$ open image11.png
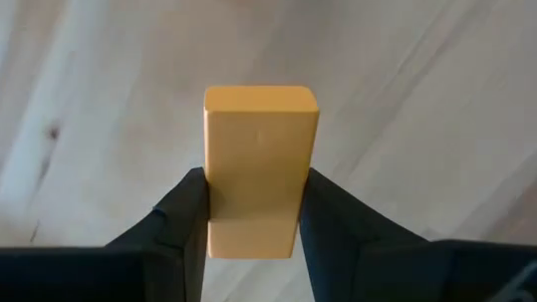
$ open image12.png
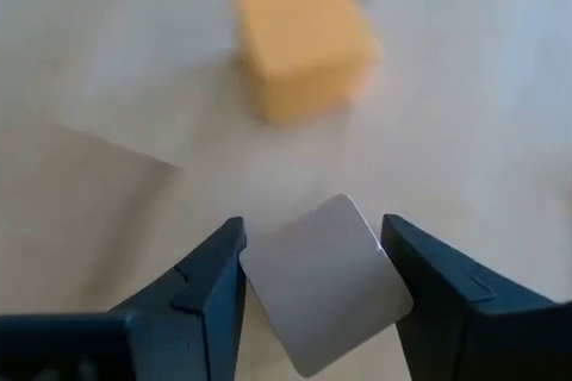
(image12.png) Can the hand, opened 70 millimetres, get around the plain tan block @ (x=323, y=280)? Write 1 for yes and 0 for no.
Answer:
1
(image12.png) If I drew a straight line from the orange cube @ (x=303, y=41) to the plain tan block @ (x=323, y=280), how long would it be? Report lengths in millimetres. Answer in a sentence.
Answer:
The plain tan block @ (x=323, y=280) lies at a distance from the orange cube @ (x=303, y=41) of about 60 millimetres.
